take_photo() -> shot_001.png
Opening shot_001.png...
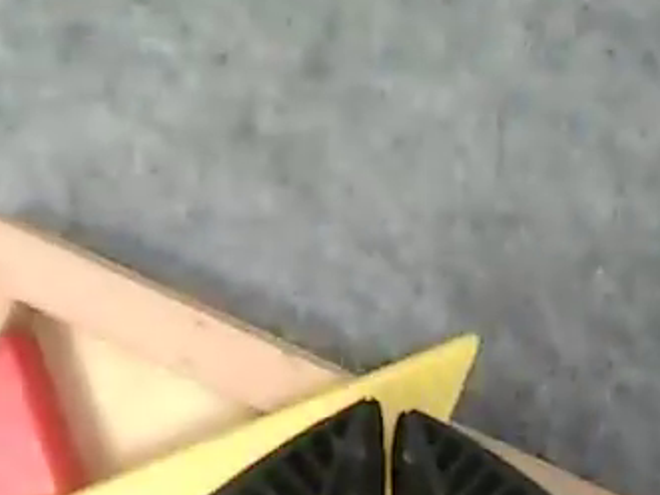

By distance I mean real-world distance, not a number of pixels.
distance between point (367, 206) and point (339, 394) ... 3 centimetres
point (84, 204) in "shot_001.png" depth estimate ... 15 centimetres
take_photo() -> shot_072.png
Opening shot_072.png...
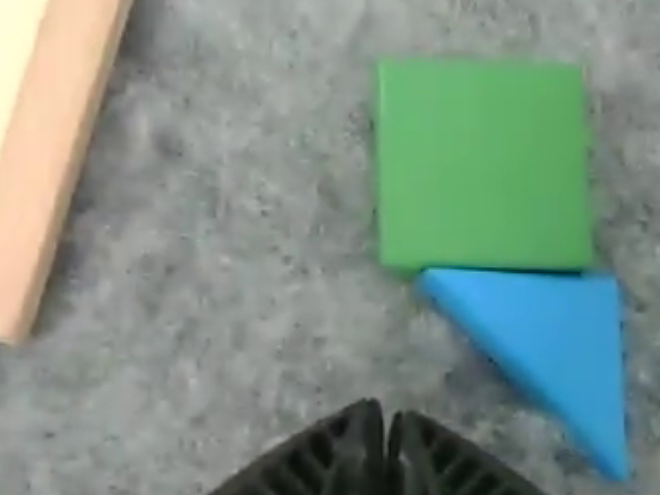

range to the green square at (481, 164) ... 15 centimetres
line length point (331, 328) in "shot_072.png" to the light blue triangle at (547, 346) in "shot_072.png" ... 4 centimetres
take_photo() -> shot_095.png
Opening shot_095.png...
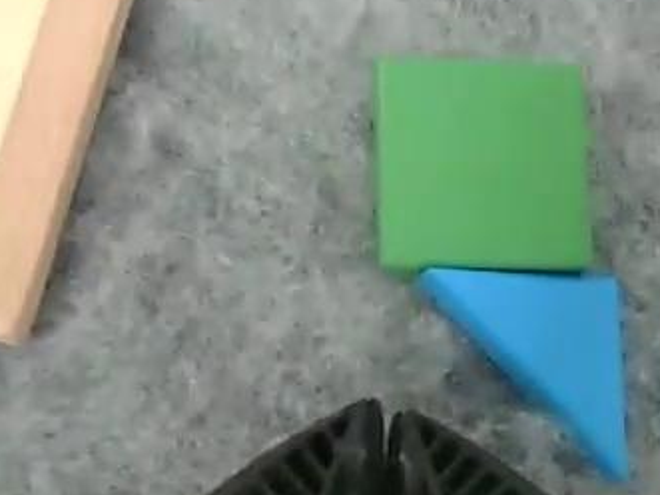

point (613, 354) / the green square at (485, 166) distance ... 4 centimetres
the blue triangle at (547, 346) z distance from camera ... 14 centimetres
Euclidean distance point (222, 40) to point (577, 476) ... 10 centimetres
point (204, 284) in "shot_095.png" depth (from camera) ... 15 centimetres
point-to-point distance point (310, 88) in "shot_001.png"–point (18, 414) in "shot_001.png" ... 7 centimetres
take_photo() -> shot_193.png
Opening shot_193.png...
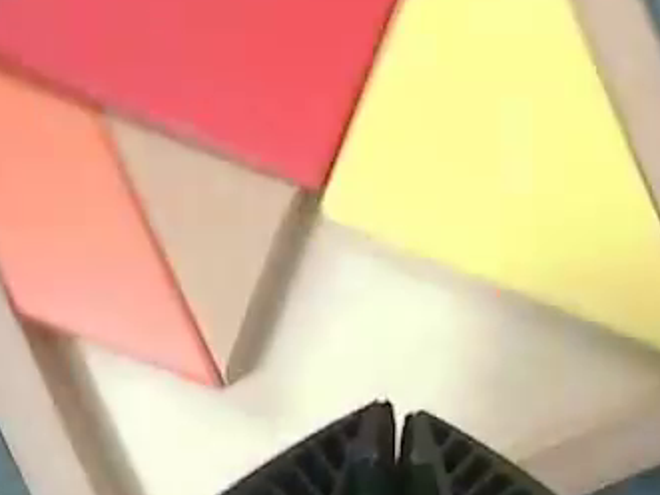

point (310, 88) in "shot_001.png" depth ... 14 centimetres
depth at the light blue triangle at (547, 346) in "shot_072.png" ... 14 centimetres
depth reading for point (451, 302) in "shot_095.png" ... 15 centimetres
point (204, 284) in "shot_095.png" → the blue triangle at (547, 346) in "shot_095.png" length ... 6 centimetres
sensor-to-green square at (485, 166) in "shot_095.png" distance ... 15 centimetres
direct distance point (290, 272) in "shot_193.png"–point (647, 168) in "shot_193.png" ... 6 centimetres
